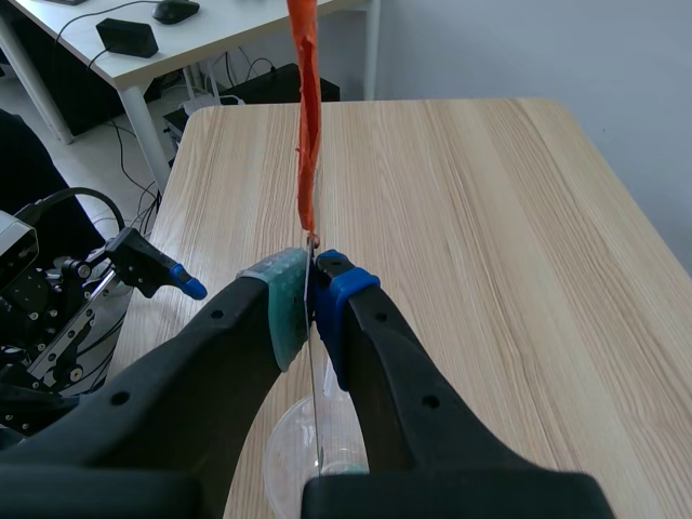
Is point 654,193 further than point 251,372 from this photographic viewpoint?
Yes

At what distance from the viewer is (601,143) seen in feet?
2.956

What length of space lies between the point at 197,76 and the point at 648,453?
58.95 inches

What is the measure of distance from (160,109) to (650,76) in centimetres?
189.4

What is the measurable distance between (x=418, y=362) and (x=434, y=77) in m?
1.307

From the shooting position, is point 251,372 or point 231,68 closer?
point 251,372

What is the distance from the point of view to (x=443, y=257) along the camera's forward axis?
1.563 ft

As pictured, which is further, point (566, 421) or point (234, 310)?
point (566, 421)

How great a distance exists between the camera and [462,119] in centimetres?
66.2

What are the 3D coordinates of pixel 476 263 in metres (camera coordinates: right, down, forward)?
(0.138, 0.006, 0.472)

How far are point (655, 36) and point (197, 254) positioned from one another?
0.854 metres

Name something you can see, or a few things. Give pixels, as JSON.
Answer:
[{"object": "orange strip", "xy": [306, 120]}]

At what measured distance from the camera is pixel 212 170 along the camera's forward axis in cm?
57.5

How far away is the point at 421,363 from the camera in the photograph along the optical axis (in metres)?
0.074

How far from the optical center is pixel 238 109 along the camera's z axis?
67.6cm

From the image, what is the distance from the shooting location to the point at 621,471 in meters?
0.332

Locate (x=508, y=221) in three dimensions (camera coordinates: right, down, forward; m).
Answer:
(0.191, -0.045, 0.516)

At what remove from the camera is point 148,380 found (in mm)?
67
